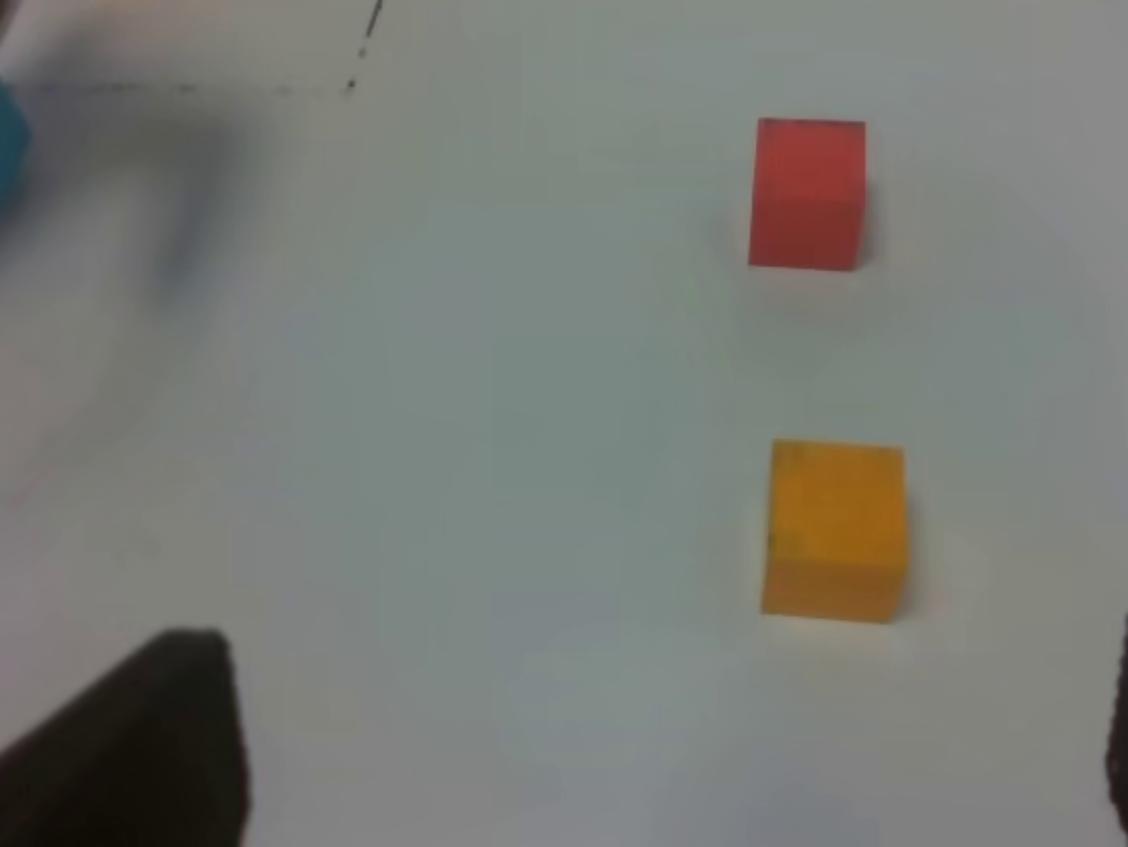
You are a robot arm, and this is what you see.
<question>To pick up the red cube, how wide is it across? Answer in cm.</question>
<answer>4.0</answer>
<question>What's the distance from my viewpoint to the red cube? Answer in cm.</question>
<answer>43.8</answer>
